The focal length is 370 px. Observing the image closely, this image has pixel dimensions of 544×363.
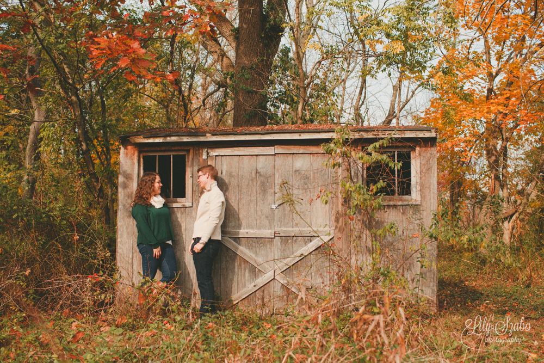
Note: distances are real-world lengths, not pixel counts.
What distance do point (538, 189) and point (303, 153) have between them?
23.8ft

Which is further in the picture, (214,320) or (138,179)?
(138,179)

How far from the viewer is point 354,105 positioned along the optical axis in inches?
642

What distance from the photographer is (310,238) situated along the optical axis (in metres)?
5.46

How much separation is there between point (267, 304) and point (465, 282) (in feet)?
15.9

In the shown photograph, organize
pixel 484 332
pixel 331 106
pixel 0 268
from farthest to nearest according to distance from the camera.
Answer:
pixel 331 106 > pixel 0 268 > pixel 484 332

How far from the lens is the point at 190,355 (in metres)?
3.71

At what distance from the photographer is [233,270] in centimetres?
552

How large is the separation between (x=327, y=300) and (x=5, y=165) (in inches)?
357

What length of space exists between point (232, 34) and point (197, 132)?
4.95 m

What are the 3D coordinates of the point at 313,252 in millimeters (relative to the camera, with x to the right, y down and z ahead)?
(605, 1041, 5418)

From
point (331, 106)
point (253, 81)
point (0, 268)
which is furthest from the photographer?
point (331, 106)

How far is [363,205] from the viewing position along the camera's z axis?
494 centimetres

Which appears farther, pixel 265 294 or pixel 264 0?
pixel 264 0

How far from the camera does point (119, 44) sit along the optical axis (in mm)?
5387

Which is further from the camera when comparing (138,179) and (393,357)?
(138,179)

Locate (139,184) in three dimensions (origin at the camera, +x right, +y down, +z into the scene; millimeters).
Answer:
(-1911, 39, 5309)

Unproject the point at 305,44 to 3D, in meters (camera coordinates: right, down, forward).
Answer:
(0.95, -3.89, 10.43)

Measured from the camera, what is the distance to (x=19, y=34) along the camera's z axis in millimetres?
8695

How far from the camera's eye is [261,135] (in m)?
5.40

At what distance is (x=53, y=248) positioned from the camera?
5.73 metres

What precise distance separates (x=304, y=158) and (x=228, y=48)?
13640 mm

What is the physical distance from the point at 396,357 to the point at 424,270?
10.1 ft
